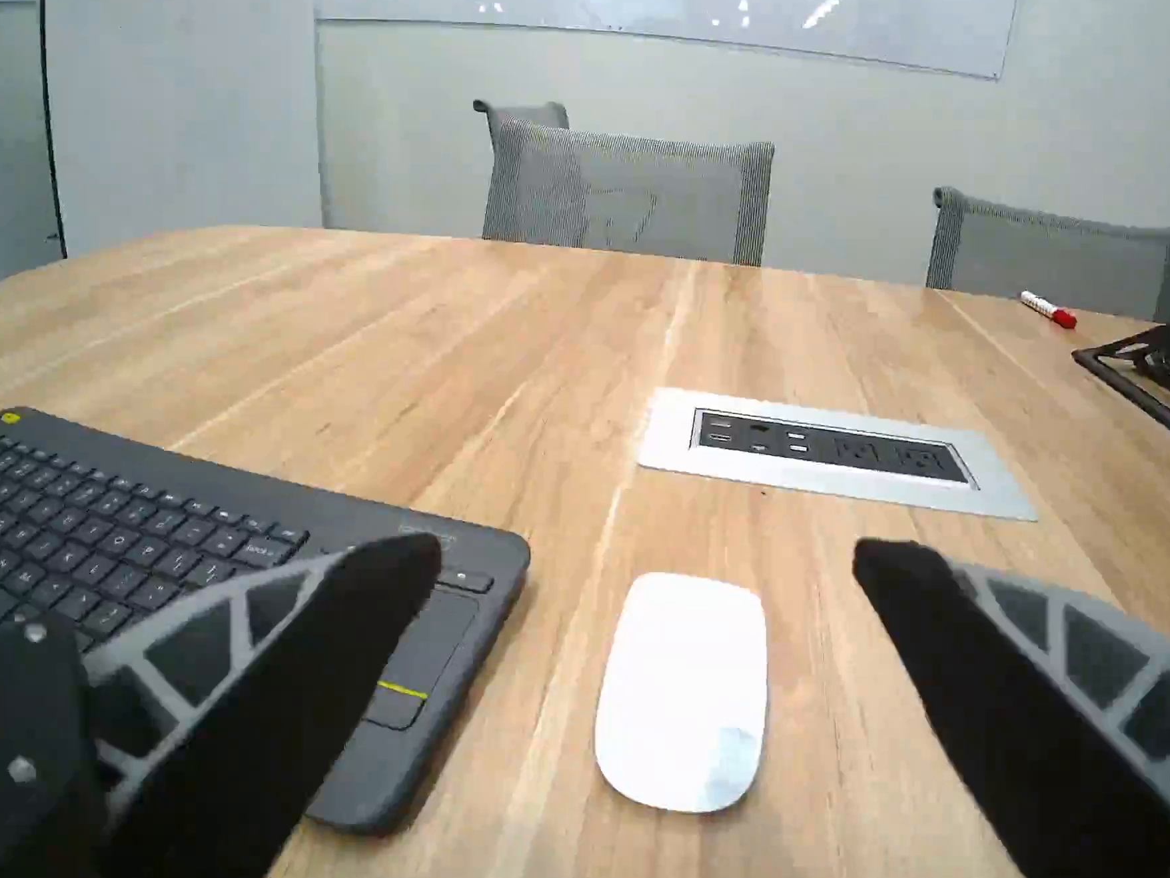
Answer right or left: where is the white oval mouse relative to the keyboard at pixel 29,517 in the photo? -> Right.
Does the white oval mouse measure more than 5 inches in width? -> No.
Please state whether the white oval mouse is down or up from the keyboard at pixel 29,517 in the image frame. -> Down.
